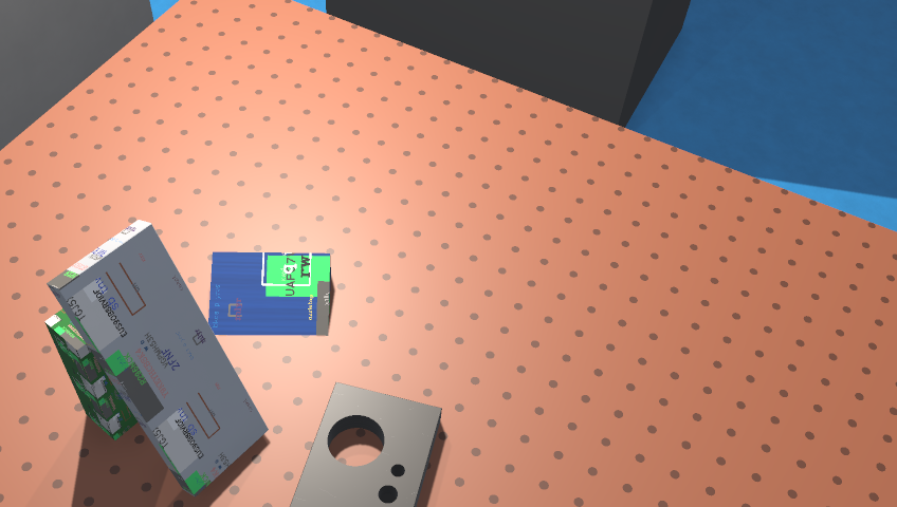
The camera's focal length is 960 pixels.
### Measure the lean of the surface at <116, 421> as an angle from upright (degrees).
0

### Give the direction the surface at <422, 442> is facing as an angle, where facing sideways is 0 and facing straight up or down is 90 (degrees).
90

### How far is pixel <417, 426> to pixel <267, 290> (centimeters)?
20.8

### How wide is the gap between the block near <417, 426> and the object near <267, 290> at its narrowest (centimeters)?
6.7

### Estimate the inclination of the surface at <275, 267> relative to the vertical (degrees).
66

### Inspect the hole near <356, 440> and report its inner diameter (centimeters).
4.9

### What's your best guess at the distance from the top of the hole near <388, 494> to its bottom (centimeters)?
1.7

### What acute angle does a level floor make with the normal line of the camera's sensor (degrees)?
51

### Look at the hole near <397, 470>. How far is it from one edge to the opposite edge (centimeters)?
1.2

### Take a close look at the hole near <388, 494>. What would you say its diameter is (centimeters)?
1.6

